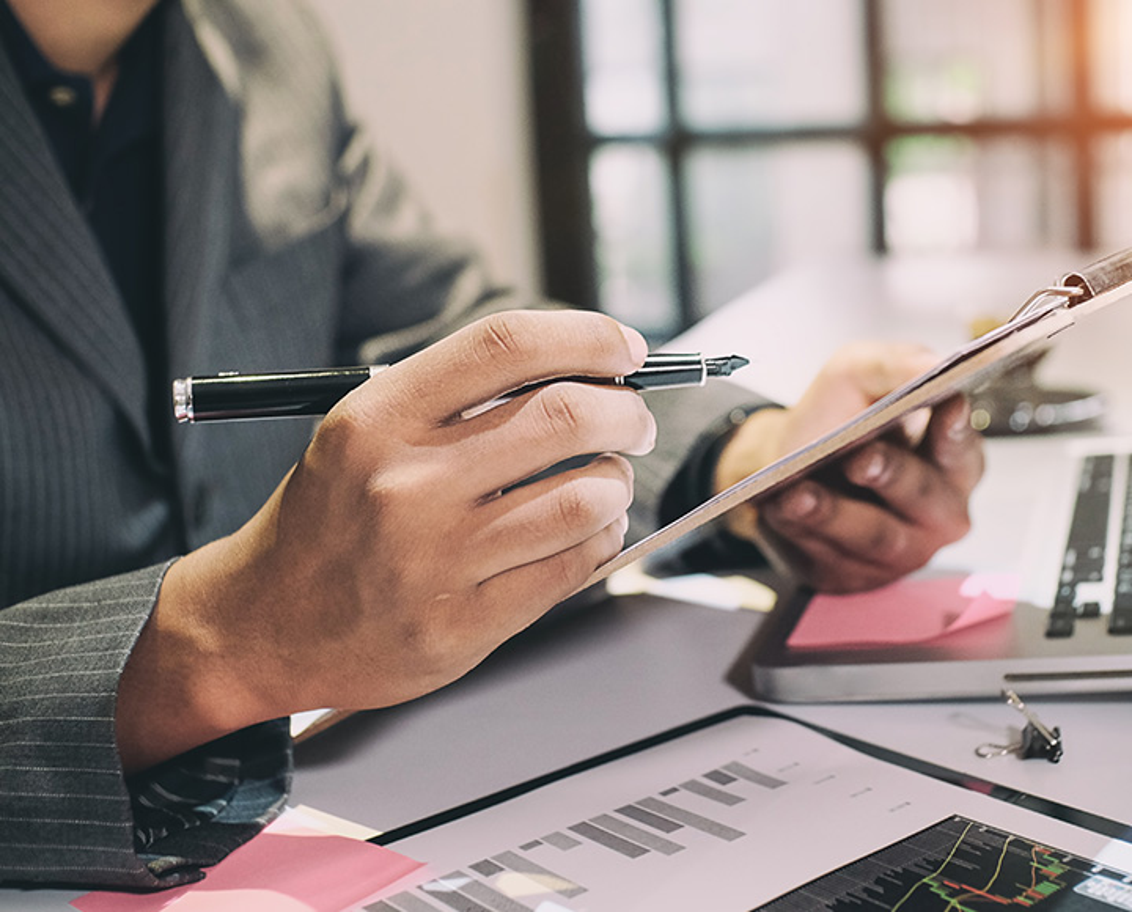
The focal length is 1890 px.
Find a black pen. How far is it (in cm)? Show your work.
Position in the image: (343, 381)
Endpoints: (173, 400), (749, 362)
Size in pixels = √((749 − 173)² + (400 − 362)²) = 577 px
True size ≈ 14.8 cm
Distance from the camera = focal length × true size / size in pixels = 1890 × 14.8 / 577 = 48.5 cm
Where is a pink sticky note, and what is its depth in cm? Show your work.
Position in the image: (904, 612)
Endpoints: (790, 636), (1018, 592)
Size in pixels = √((1018 − 790)² + (636 − 592)²) = 232 px
True size ≈ 7.3 cm
Distance from the camera = focal length × true size / size in pixels = 1890 × 7.3 / 232 = 59.5 cm
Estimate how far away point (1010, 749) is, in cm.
51.6
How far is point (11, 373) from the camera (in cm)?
67.2
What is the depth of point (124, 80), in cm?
75.9
